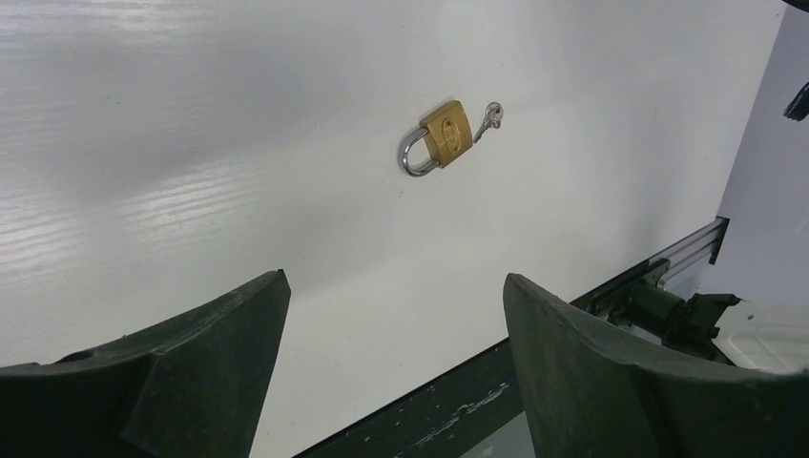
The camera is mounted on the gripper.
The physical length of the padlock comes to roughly 6 cm.
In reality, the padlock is 4 cm wide.
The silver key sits 32 cm from the camera.
